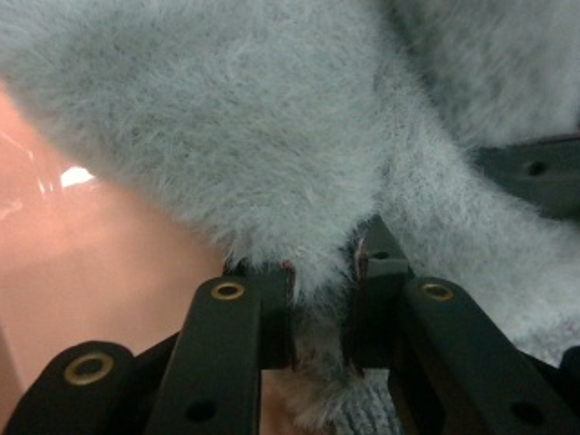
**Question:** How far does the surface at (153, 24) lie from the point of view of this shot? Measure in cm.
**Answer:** about 9 cm

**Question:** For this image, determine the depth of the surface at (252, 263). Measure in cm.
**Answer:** about 9 cm

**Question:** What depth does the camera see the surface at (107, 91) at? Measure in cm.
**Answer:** about 9 cm

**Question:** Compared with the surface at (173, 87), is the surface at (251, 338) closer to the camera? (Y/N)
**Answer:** Y

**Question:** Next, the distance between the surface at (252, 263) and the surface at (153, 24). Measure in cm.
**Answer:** about 6 cm

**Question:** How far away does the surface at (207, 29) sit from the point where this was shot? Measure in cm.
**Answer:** about 10 cm

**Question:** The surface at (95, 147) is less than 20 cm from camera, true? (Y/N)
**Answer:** Y

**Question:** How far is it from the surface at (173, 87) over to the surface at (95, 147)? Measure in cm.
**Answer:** about 2 cm

